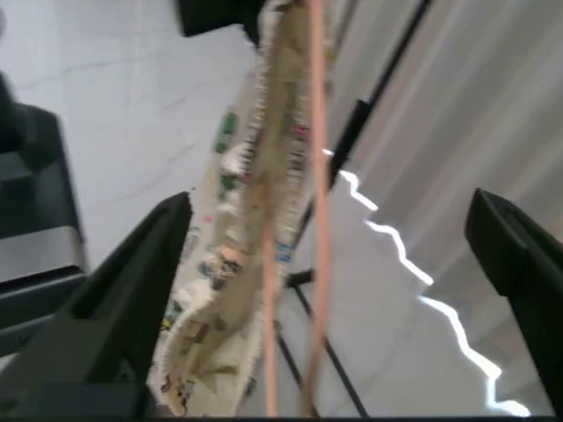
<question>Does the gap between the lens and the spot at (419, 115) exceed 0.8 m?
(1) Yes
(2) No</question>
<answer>1</answer>
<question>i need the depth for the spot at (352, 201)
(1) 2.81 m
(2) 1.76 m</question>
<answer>2</answer>
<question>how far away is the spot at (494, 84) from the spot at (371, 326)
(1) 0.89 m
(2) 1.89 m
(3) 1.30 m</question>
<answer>1</answer>
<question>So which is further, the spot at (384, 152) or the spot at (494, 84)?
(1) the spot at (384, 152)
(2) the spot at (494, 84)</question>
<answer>1</answer>
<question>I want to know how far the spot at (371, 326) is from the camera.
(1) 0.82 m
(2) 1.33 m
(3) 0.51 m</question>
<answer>2</answer>
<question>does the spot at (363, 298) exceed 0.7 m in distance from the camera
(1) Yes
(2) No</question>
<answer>1</answer>
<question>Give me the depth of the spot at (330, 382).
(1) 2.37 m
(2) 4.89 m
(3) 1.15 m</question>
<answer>3</answer>
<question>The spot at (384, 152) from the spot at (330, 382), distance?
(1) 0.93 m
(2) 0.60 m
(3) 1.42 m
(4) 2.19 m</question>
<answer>1</answer>
